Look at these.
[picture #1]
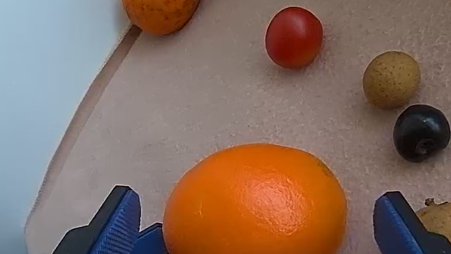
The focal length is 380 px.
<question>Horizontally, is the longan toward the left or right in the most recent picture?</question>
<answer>right</answer>
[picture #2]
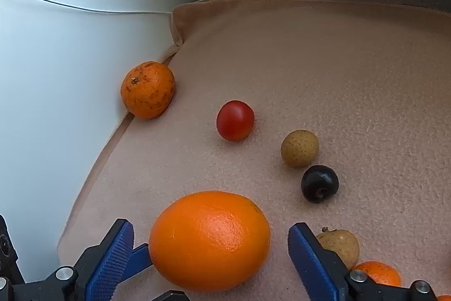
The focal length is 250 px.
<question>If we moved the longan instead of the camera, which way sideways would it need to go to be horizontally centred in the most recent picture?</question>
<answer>left</answer>
